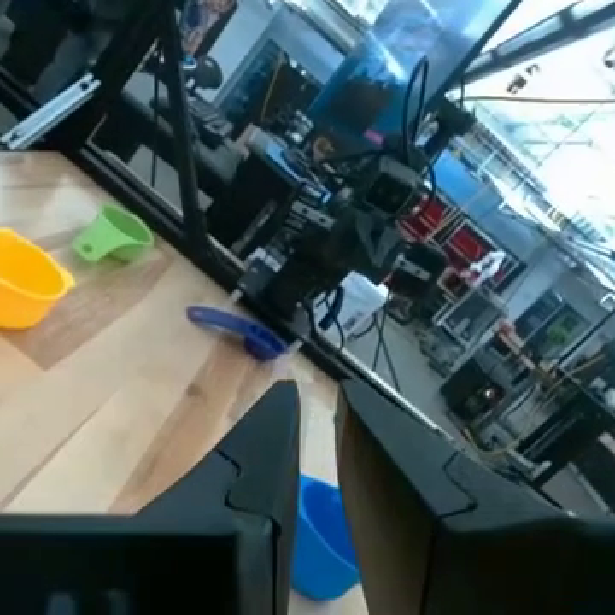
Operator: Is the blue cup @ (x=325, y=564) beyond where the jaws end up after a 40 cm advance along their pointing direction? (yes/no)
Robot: no
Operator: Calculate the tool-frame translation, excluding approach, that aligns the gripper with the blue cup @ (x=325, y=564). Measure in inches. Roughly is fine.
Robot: 1 in to the right / 9 in down
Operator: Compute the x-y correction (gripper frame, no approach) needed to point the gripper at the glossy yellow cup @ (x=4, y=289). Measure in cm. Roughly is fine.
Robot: 18 cm to the left / 5 cm down
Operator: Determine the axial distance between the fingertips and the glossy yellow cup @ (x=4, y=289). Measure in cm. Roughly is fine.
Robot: 24 cm
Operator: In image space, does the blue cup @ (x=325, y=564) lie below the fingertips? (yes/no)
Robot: yes
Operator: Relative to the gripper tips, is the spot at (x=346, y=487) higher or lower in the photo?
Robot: lower
